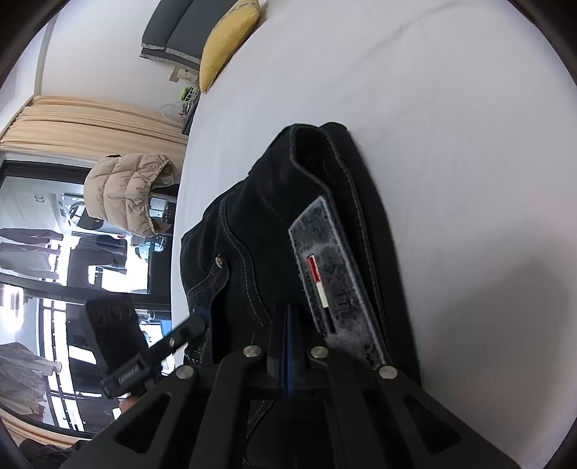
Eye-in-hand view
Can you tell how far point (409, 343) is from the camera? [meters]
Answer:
It's roughly 0.090 meters from the lens.
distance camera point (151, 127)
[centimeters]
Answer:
Estimated at 143.1 centimeters.
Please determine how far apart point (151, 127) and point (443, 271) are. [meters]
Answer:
About 2.137 meters.
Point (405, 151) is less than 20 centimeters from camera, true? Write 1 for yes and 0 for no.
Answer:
1
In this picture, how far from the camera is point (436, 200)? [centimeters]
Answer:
It's roughly 9.0 centimeters from the lens.
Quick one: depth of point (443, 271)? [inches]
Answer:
3.3 inches.
